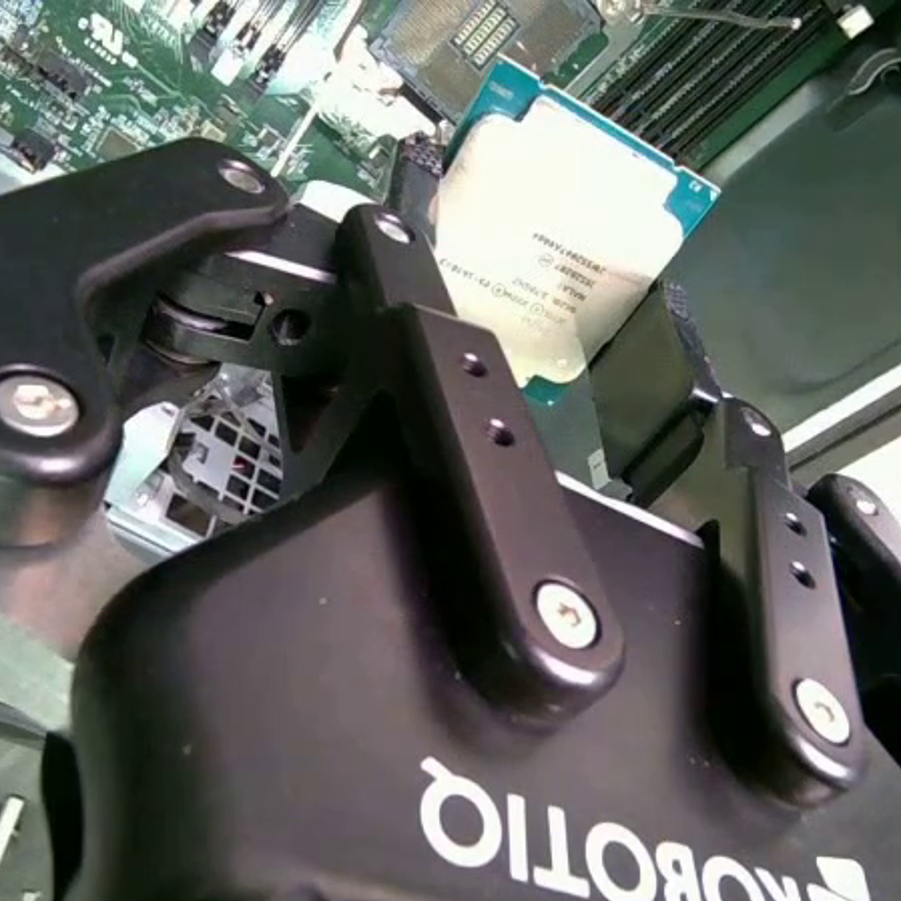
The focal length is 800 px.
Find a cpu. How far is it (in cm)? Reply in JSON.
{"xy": [564, 211], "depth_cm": 15.4}
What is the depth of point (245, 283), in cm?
11.3
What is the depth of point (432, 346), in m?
0.093
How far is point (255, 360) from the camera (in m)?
0.121
